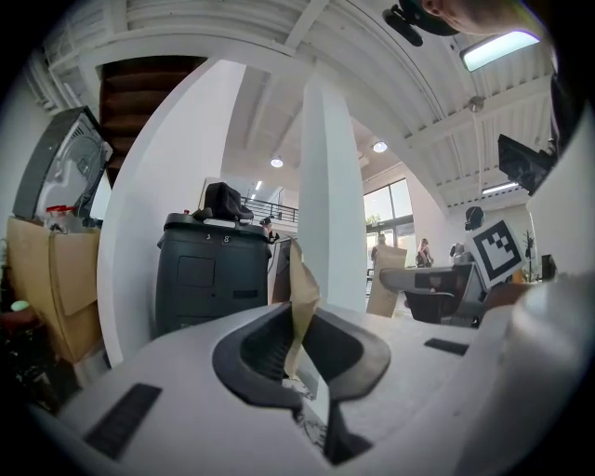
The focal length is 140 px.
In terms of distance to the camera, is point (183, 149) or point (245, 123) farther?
point (245, 123)

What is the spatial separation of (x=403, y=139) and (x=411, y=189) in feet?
13.881

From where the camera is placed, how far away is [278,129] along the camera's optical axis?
13.997 feet

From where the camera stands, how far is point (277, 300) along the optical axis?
0.983 meters

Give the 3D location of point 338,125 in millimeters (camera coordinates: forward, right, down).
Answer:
(592, 208, -567)

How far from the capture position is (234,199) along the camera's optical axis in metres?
0.747

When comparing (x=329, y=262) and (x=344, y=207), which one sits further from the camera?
(x=344, y=207)

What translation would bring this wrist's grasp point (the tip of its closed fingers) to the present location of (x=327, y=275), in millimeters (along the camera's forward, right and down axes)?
(324, 87, 70)

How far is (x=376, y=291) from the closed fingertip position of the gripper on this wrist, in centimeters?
15.9

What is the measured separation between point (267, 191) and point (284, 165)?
1.415m

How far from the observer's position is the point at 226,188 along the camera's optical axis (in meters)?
0.641

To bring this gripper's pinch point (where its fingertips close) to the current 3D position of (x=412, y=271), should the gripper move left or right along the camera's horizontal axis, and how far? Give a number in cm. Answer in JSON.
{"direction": "right", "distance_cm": 14.4}

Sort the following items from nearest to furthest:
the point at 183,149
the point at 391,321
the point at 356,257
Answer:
the point at 391,321, the point at 356,257, the point at 183,149

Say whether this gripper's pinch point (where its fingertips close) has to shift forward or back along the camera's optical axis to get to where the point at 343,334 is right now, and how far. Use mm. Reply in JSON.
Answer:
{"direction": "back", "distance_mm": 45}

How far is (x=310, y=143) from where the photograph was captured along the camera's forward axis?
2.141 ft

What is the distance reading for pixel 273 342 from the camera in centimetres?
7.9

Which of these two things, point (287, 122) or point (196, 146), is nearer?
point (196, 146)

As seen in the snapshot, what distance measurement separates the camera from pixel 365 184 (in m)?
6.527

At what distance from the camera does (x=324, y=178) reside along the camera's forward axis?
507 mm

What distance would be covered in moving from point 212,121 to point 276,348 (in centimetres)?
192.6

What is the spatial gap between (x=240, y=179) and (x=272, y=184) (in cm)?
149.9

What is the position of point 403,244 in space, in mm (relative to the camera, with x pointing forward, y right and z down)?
(4823, 4216, 315)

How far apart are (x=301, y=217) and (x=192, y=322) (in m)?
0.671

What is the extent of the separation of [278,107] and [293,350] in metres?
5.376

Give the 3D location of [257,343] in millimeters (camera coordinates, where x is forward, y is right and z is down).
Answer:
(67, -23, 60)

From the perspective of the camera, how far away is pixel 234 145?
4.501 metres

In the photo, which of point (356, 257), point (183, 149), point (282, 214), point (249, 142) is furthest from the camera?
point (282, 214)
